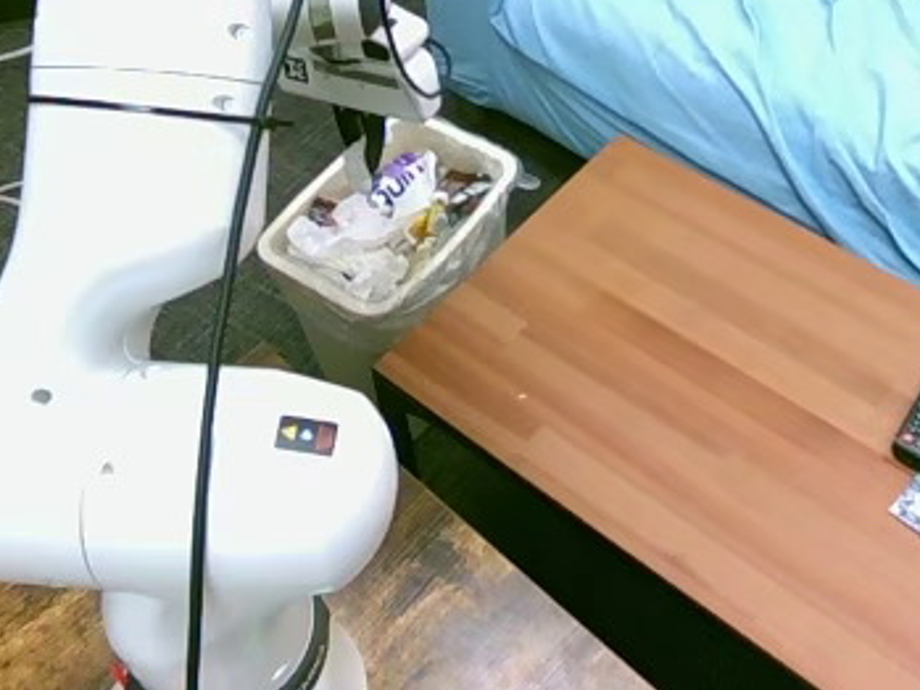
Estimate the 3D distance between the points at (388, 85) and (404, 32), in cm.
6.4
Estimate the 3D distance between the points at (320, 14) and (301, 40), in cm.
3.5
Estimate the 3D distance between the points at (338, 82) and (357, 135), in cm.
7.4
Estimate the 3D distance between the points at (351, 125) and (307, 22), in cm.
24.2
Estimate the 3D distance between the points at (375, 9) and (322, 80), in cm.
21.1
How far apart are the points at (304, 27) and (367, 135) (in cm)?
24.1
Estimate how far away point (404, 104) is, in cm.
111.6
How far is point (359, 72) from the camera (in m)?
1.123
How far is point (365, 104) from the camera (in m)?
1.143
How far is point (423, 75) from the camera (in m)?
1.095
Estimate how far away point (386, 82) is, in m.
1.114
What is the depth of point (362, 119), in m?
1.171
